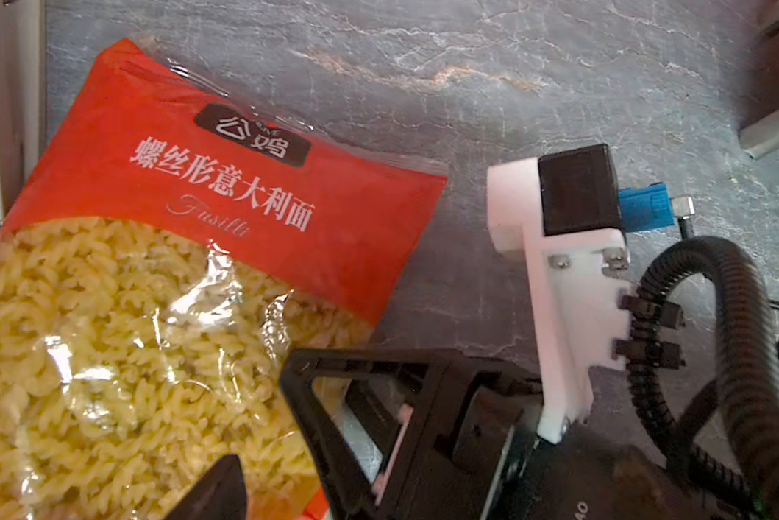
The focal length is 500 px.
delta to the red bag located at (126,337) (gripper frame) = 10.8 centimeters left; 3.7 centimeters down; 7.9 centimeters forward
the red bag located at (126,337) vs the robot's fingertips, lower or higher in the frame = higher
